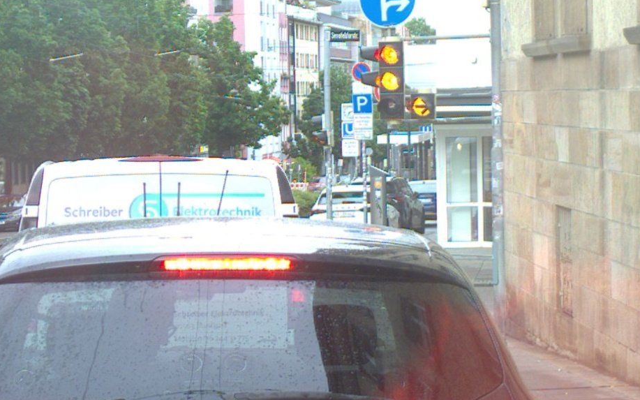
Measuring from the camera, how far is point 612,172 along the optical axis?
19452mm

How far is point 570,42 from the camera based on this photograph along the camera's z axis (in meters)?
22.3

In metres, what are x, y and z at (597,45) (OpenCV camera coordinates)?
(2.22, -1.23, 19.34)

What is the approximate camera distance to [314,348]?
5.33 m

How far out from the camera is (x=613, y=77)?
19.3 meters

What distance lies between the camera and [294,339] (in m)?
5.31

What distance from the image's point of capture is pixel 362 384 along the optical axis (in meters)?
5.19

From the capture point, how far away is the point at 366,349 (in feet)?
17.3

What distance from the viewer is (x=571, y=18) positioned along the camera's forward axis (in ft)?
73.0

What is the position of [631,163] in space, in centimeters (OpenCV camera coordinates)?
(240, -28, 1850)

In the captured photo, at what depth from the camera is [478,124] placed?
4237cm
